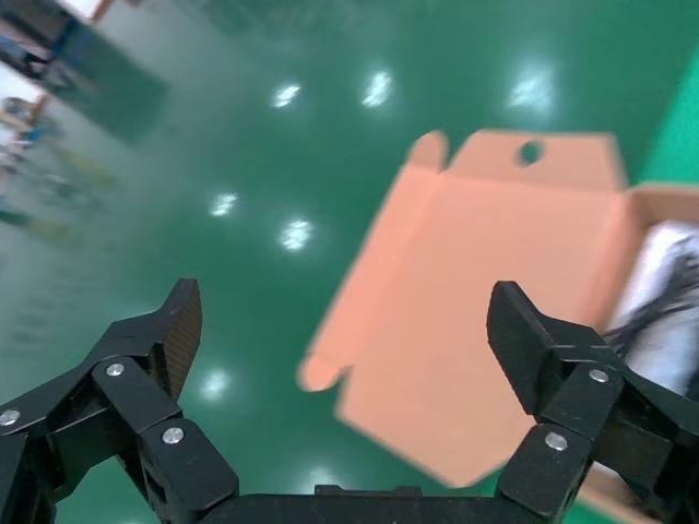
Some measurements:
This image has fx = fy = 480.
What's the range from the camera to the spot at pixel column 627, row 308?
About 0.376 m from the camera.

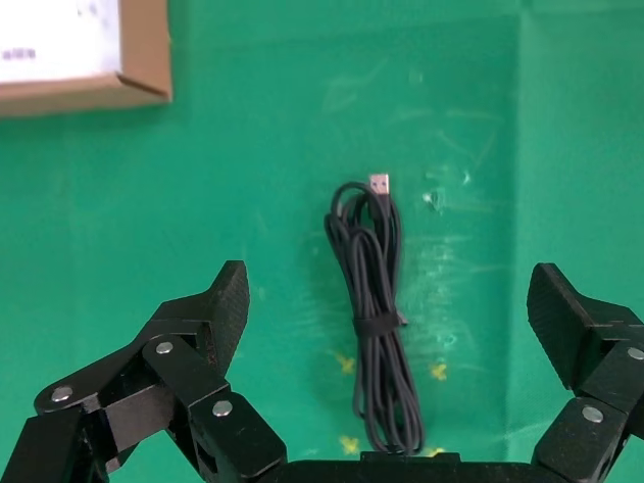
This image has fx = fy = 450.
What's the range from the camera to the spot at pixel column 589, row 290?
About 0.248 m from the camera.

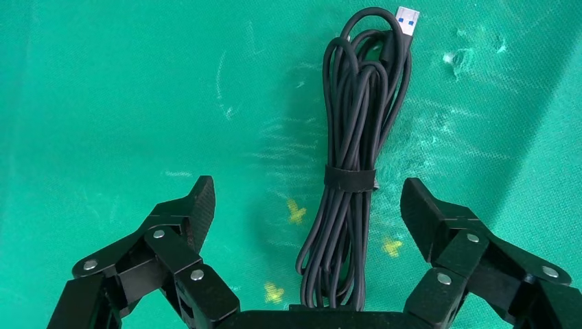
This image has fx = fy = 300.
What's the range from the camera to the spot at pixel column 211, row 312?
About 0.074 m from the camera.

